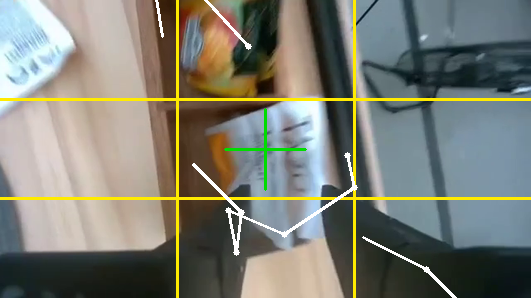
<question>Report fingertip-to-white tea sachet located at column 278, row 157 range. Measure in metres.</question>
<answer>0.026m.</answer>
